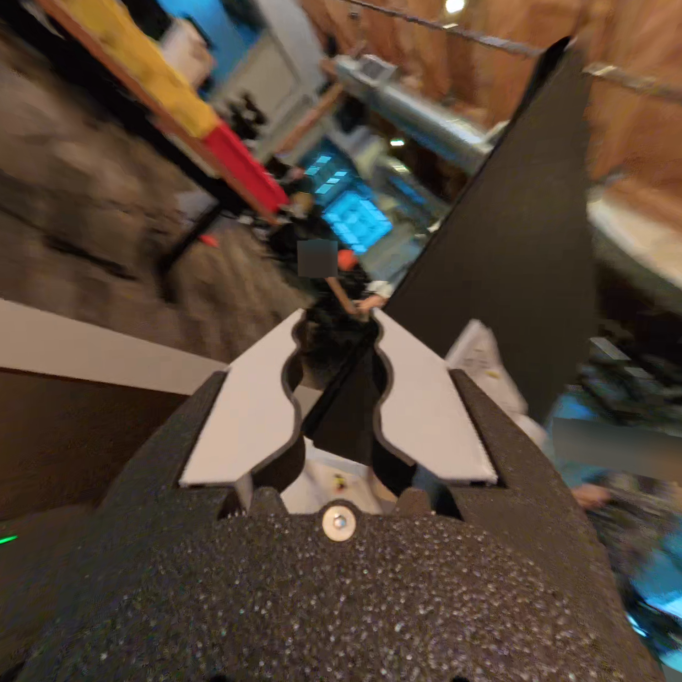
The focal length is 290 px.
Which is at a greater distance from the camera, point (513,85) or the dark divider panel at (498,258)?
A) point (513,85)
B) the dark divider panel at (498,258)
A)
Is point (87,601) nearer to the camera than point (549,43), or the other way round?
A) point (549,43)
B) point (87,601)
B)
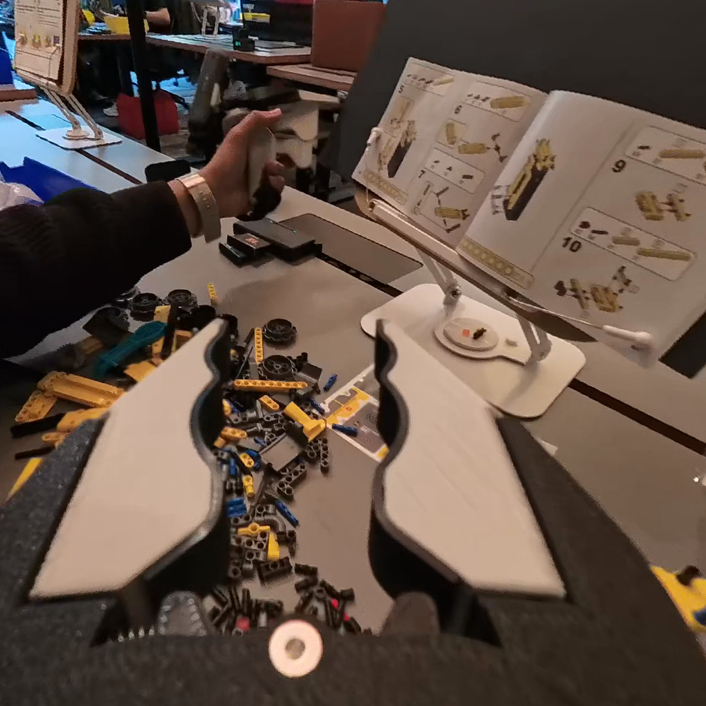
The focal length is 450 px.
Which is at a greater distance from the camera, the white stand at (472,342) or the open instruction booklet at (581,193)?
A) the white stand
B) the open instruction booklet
A)
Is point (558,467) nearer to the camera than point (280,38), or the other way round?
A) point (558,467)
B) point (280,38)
A)
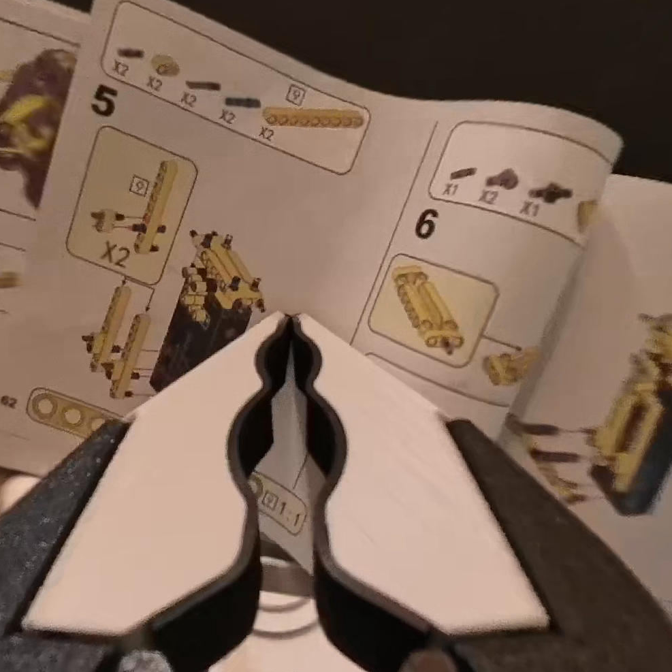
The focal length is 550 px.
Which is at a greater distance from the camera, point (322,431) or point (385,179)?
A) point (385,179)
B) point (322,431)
A)
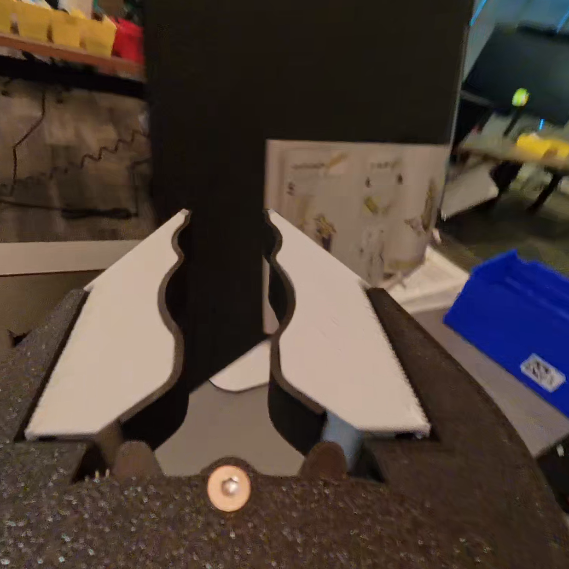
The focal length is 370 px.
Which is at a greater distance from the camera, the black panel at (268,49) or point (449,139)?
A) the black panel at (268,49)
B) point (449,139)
B)
